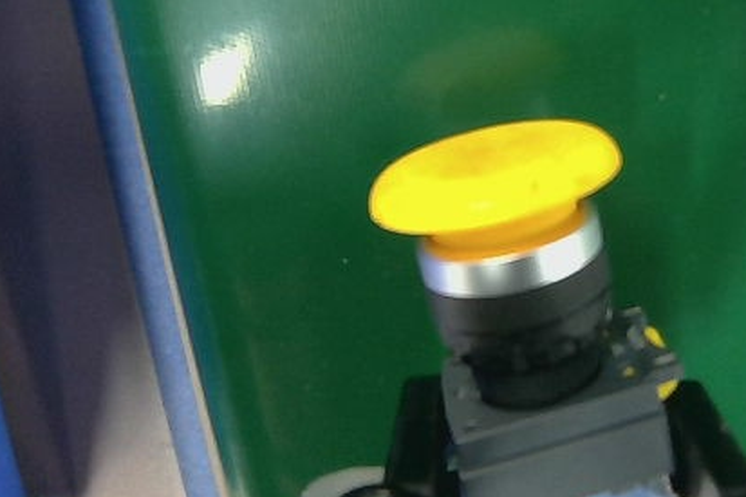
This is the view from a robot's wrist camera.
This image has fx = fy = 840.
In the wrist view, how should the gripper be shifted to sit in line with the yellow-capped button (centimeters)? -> 1.1 to the left and 5.1 up
